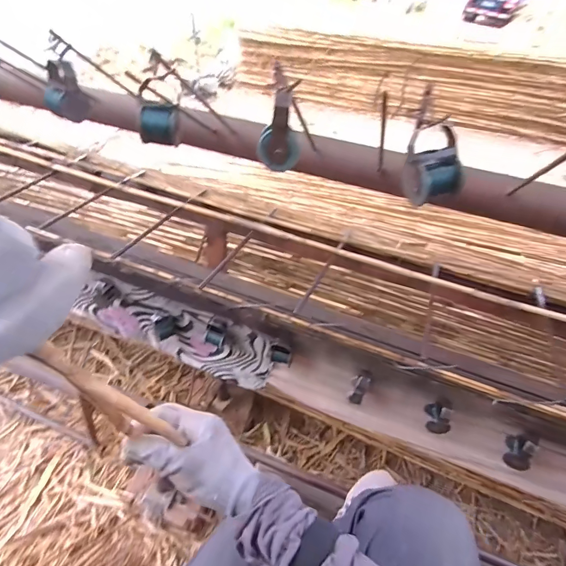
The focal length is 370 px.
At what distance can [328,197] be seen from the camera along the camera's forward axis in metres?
2.79

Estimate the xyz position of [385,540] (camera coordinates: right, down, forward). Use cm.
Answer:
(12.3, 30.8, 44.0)

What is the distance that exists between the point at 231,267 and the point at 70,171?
46.4 cm

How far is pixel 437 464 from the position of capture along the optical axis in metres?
1.21

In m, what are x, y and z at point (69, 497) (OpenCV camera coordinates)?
(-0.692, 0.694, 1.189)

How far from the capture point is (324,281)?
993 mm

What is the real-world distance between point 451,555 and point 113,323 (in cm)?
98.0

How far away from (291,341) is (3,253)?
70.6 centimetres

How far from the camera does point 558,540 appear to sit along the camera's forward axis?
1200 mm

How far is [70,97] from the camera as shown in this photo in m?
0.50

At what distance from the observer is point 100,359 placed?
158.4cm

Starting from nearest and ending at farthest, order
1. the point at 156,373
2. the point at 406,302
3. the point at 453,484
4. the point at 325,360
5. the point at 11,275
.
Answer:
the point at 11,275 → the point at 325,360 → the point at 406,302 → the point at 453,484 → the point at 156,373

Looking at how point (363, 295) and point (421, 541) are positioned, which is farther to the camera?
point (363, 295)

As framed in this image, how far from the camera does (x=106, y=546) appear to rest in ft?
3.50

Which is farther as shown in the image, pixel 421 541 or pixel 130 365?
pixel 130 365

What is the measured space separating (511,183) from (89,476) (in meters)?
1.46

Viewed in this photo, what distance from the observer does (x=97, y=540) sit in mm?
1064

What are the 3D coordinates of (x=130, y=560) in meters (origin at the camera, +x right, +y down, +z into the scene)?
(-0.442, 0.803, 1.064)

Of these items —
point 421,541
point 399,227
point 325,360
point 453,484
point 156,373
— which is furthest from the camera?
point 399,227

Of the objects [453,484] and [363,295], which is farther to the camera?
[453,484]

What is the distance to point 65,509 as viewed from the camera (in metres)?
1.16

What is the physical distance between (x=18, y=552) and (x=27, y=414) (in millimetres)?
500

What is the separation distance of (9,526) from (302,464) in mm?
931
